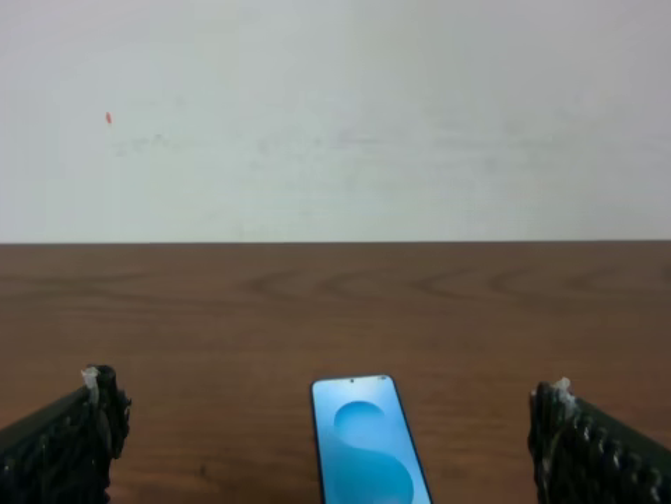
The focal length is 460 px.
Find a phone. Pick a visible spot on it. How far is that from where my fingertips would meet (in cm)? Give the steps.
Where the fingertips would meet: at (327, 413), depth ~ 9.5 cm
Phone: at (371, 468), depth ~ 32.9 cm
Forward = object depth - fingertip depth = 32.9 - 9.5 = 23.4 cm
Right of the fingertips ~ 2.9 cm
Down from the fingertips ~ 12.3 cm
Straight-line distance = sqrt(forward**2 + right**2 + down**2) = sqrt(23.4**2 + 2.9**2 + 12.3**2) = 26.6 cm
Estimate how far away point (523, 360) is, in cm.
44.2
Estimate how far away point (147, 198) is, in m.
0.577
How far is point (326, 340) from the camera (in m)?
0.457
